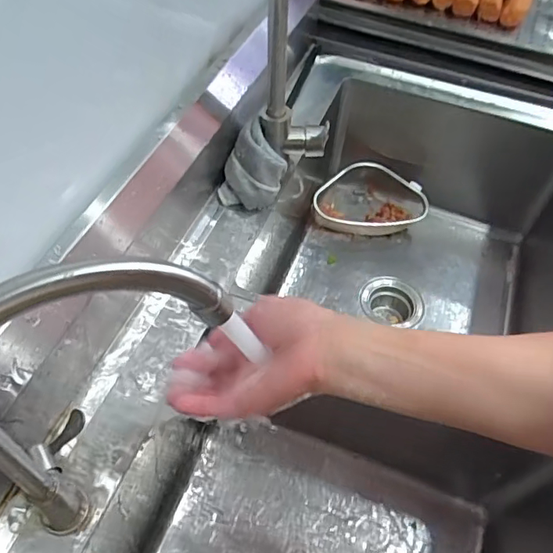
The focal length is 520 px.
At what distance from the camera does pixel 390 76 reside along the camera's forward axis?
3.075ft

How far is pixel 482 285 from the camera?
98.1cm

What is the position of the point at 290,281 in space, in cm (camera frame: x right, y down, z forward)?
(2.5, 0.9, 94.0)

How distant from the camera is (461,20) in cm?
103.7

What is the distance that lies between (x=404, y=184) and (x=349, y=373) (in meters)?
0.78

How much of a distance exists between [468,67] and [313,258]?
1.460 feet

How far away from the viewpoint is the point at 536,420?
31.3 centimetres

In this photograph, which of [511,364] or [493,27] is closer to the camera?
[511,364]

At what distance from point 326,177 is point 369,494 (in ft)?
2.06

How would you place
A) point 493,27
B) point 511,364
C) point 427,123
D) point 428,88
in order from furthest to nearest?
point 427,123
point 493,27
point 428,88
point 511,364

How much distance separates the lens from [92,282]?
24.4cm

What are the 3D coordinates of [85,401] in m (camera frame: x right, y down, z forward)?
(-0.192, 0.125, 0.514)

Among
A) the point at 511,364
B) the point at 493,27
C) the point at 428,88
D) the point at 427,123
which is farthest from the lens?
the point at 427,123

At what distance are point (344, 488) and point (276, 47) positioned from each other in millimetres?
588

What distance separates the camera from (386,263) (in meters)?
1.00

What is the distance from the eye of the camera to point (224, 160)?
726 millimetres

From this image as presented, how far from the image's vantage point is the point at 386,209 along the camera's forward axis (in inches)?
42.17

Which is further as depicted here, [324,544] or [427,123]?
[427,123]

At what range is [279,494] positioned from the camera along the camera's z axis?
28.06 inches

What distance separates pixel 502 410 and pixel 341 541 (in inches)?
17.94

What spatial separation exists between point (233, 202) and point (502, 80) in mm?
581

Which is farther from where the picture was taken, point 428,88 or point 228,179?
point 428,88

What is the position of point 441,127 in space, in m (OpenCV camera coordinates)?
(0.368, -0.334, 1.171)
